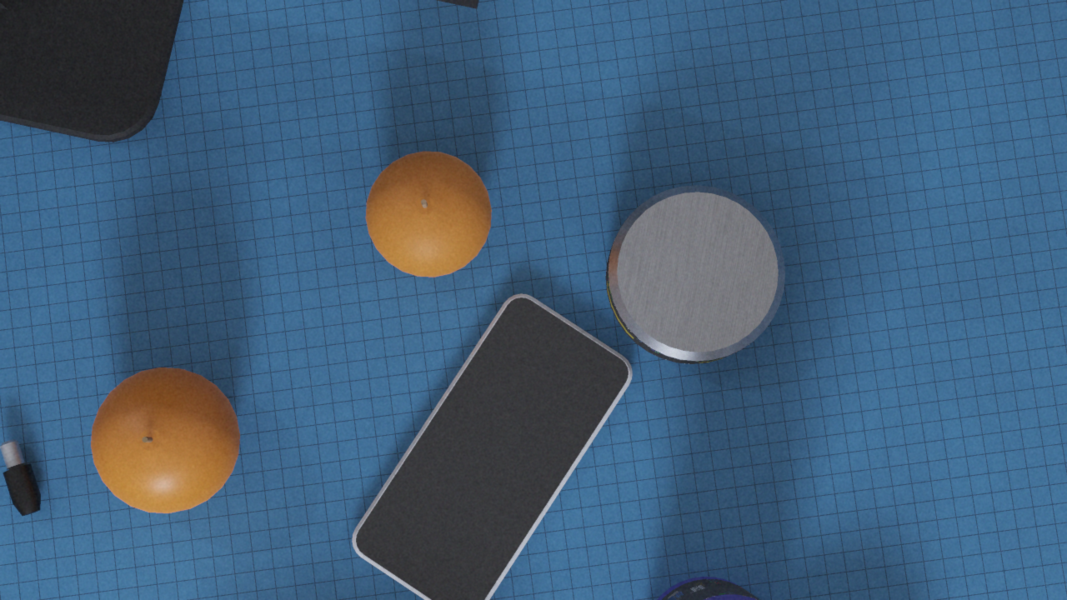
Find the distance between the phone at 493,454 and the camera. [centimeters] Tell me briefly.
Approximately 78.2 centimetres.
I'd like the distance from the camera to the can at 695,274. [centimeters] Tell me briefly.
The camera is 76.4 centimetres from the can at 695,274.
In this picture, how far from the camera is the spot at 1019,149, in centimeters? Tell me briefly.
It's about 80.5 centimetres away.
